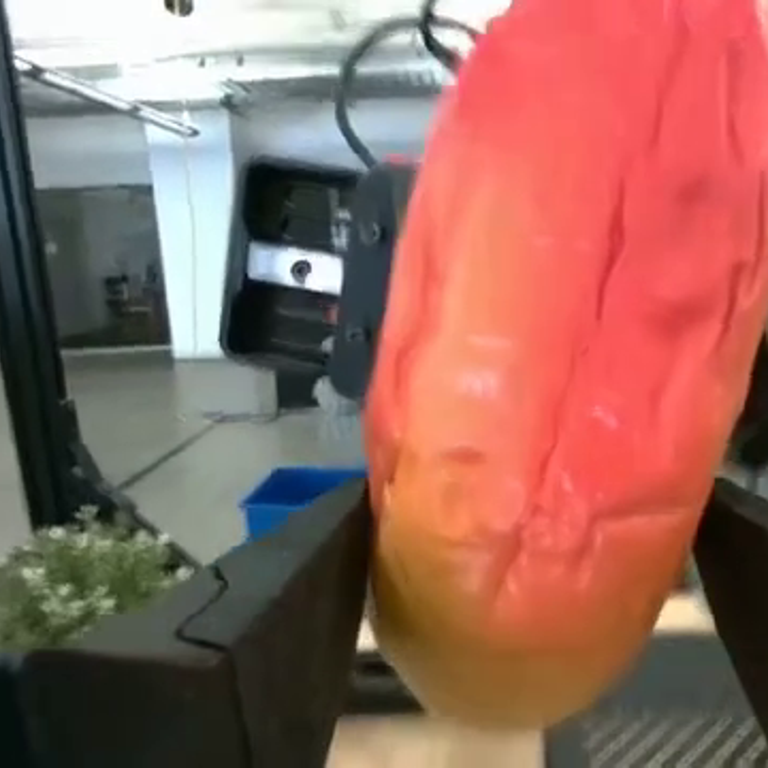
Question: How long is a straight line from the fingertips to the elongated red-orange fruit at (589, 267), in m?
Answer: 0.043

